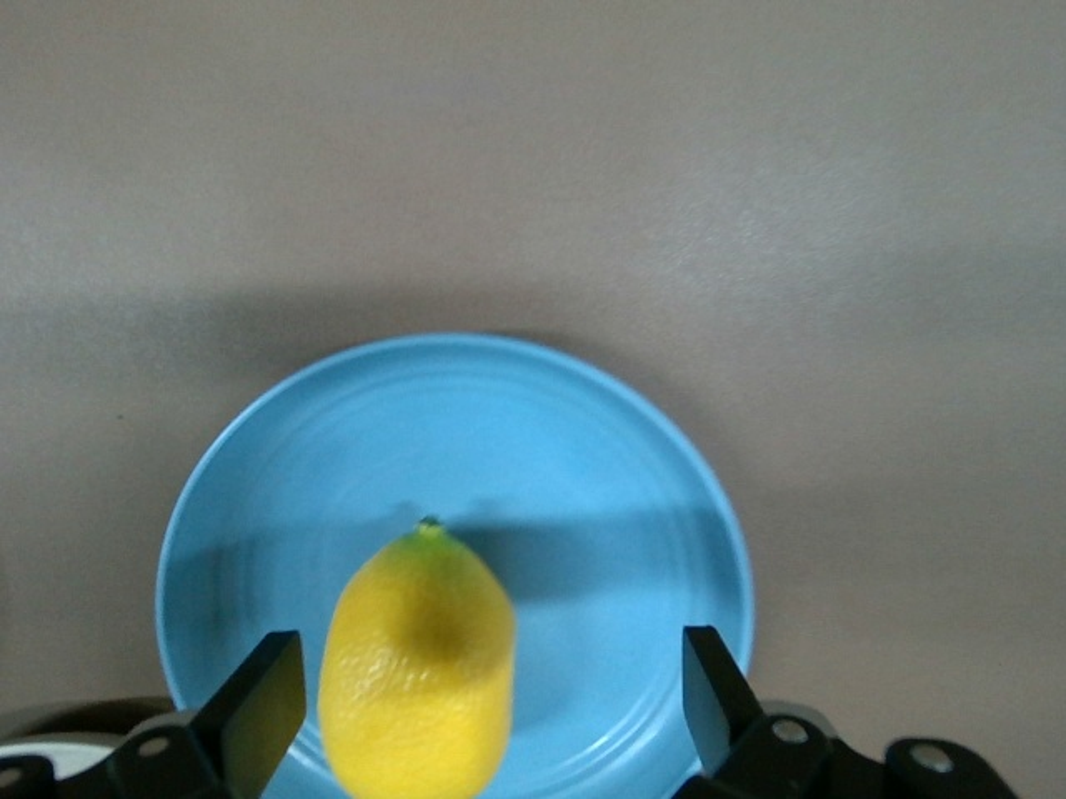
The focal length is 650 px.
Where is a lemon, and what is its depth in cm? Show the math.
Pixel: (418, 665)
Edge pixels: (323, 656), (513, 664)
Size in pixels = √((513 - 323)² + (664 - 656)²) = 190 px
True size ≈ 5.5 cm
Depth = focal length · true size / size in pixels = 650 · 5.5 / 190 = 18.8 cm
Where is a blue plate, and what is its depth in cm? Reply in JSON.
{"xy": [583, 483], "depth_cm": 22.4}
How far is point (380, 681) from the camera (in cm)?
17.3
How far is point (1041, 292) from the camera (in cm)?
22.2
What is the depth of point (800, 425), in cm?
22.9
